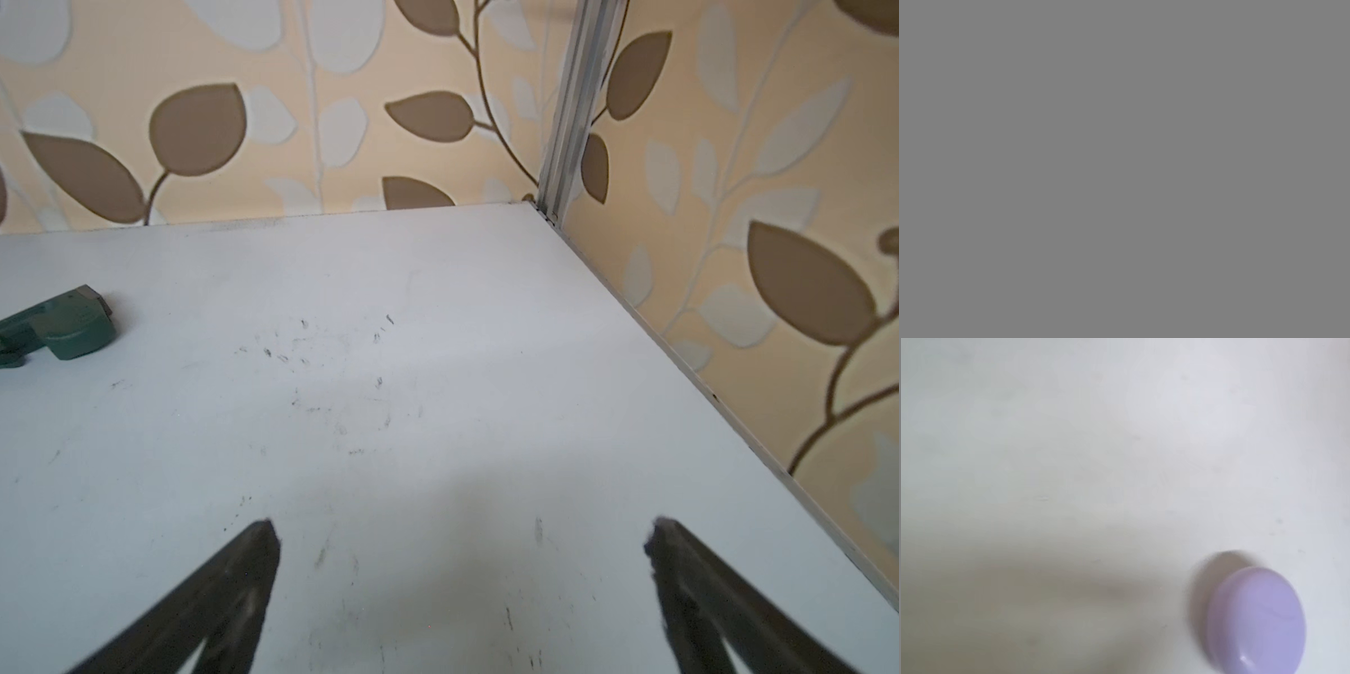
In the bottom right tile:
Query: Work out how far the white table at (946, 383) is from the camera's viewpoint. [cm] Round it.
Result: approx. 13 cm
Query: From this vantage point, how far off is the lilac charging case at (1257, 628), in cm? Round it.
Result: approx. 14 cm
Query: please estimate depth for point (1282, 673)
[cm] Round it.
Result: approx. 14 cm
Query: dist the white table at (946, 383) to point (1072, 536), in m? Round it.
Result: approx. 0.06 m
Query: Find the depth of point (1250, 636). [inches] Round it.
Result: approx. 6 in
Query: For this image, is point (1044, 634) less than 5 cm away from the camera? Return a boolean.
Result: false
